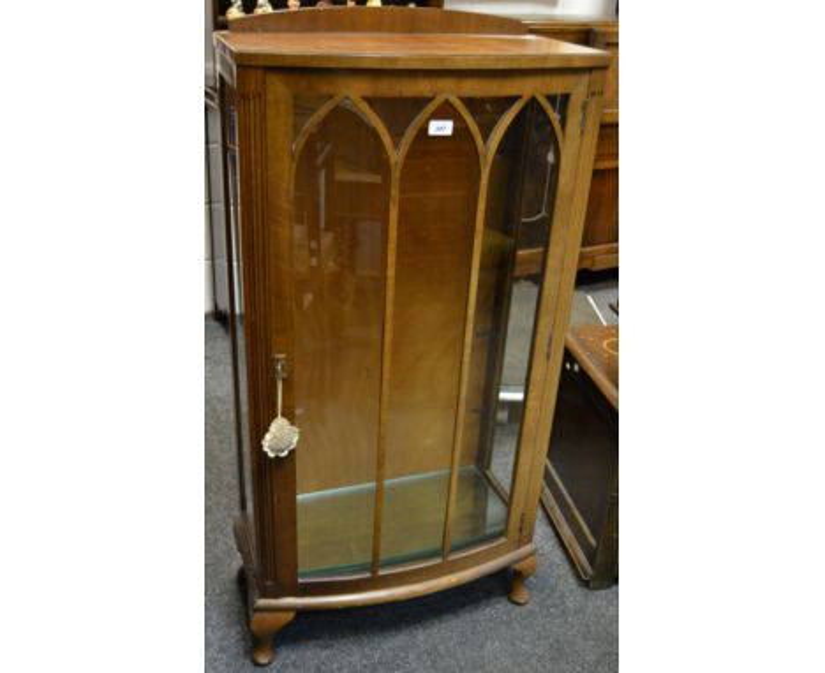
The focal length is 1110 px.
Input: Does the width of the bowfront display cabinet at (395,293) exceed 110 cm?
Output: no
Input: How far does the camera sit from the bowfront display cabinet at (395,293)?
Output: Estimated at 202.2 cm.
